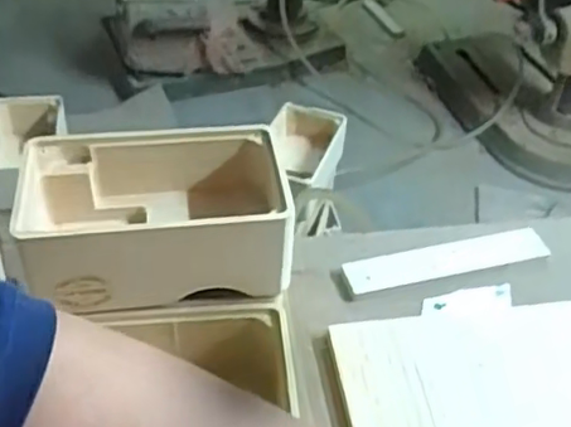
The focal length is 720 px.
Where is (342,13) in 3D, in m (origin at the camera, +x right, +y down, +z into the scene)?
(0.122, -0.431, 1.539)

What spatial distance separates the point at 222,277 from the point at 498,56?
3.528 feet

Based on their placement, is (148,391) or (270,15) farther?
(270,15)

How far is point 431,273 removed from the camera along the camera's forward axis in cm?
45.1

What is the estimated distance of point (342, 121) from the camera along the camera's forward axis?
0.790 metres

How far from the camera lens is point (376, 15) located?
1.547 meters

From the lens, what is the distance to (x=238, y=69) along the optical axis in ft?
4.341

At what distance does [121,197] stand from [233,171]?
0.205ft

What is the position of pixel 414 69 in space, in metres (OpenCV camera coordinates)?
(0.250, -0.280, 1.397)

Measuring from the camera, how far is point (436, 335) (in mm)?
411

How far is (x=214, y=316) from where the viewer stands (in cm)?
36.6

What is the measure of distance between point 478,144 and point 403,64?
29.3 cm

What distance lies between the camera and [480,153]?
1.193 metres

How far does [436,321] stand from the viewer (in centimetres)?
42.3

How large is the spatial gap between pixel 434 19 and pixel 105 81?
74.6 centimetres

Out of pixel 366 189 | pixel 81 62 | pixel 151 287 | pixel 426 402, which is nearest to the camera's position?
pixel 151 287

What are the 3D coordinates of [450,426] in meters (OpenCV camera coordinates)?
(0.086, 0.111, 0.381)

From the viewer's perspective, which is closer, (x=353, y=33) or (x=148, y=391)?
(x=148, y=391)

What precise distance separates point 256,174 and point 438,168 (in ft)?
2.734

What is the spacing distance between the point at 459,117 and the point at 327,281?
0.877 metres

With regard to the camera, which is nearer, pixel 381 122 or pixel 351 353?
pixel 351 353

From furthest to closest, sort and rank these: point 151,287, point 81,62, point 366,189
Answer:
point 81,62, point 366,189, point 151,287

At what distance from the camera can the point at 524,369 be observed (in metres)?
0.399
